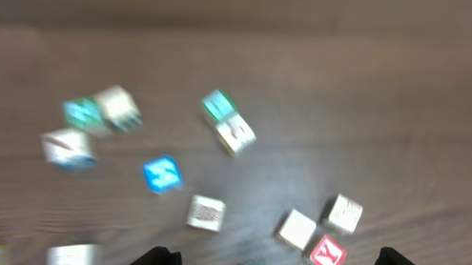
(1) Which horizontal direction must the blue-edged cube at column 162, row 173 itself travel to be centred in the picture?
A: left B: right
Solution: B: right
(2) Does the blue-edged cube at column 162, row 173 measure less than 50 millimeters in width?
A: No B: Yes
Solution: B: Yes
